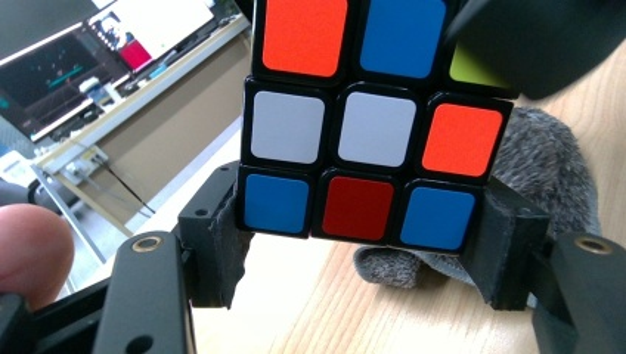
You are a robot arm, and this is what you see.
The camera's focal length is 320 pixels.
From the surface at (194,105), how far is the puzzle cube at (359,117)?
170.3 cm
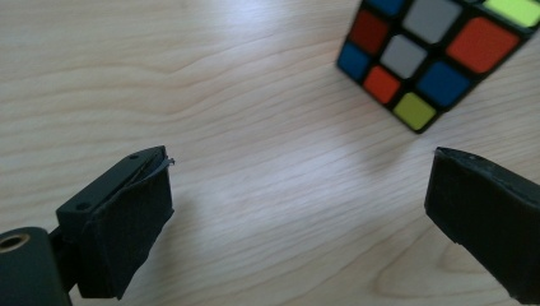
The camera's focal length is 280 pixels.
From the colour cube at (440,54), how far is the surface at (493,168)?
5.4 cm
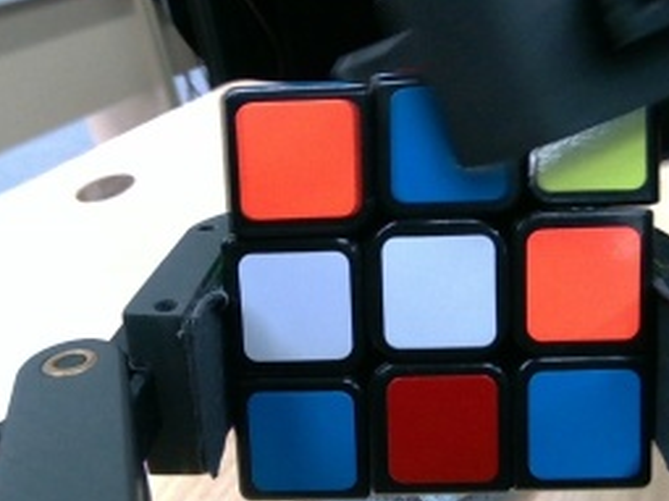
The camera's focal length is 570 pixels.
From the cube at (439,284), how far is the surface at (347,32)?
137.1 cm
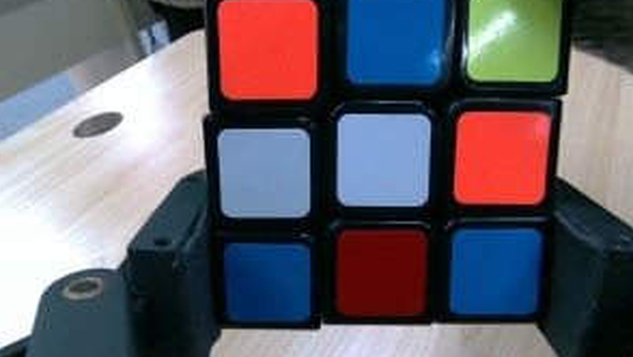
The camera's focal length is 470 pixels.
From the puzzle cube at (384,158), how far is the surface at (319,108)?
1.4 cm
